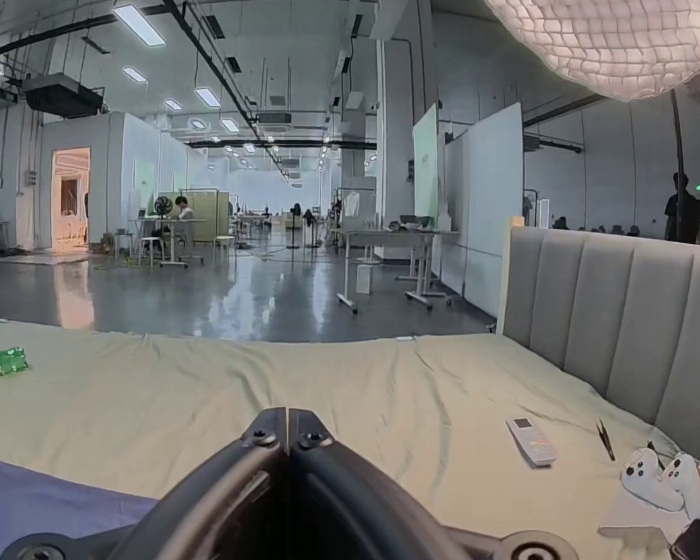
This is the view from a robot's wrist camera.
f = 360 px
point (326, 51) depth (feet): 22.0
point (499, 197) depth (from camera) (feet): 9.4
lens-to-point (333, 151) distance (feet): 24.3
distance point (333, 151) to point (499, 197) (feet): 17.2
point (450, 197) depth from viewpoint (feet): 13.4
camera depth of point (403, 77) (feet): 18.7
point (210, 173) camera distance (feet): 22.8
point (210, 173) to point (403, 77) straight line (feet): 14.3
